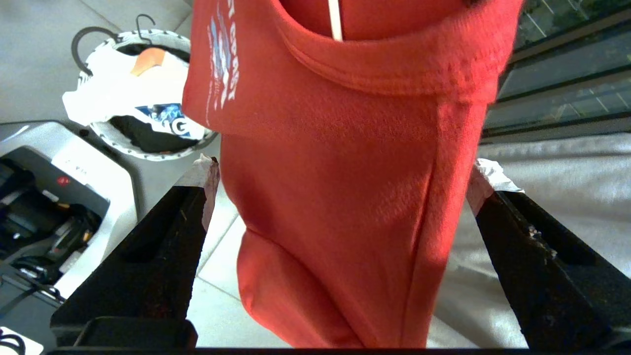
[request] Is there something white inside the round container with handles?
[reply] Yes, there is something white in the round container.
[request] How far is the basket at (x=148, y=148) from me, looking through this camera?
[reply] 92.7 cm
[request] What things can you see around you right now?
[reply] I can see a cloth item with a printed design, a round basket with handles and things inside, a pale bin-like object with dark items and cables, a light grey fabric surface, and a tiled floor.
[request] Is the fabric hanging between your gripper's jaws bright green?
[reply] No, the fabric between my gripper's jaws is red.
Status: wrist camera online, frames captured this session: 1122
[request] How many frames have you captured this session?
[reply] I have captured 1122 frames this session.
